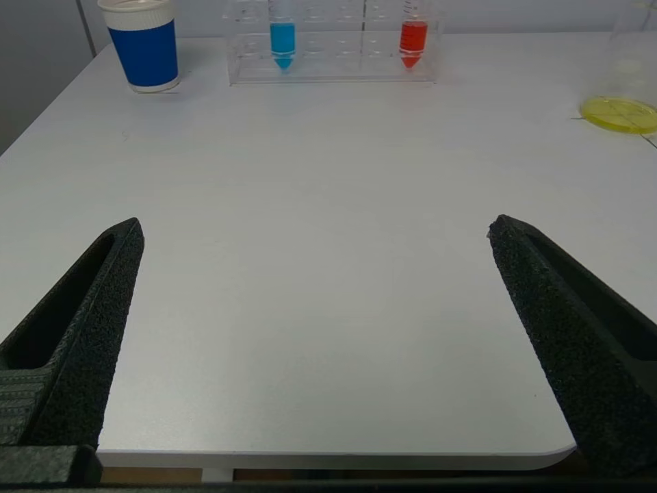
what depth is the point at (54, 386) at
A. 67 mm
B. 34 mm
A
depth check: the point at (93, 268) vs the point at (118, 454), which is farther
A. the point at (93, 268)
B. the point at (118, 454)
B
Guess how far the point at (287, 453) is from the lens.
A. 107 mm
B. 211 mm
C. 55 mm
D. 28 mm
B
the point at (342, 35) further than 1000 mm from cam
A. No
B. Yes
A
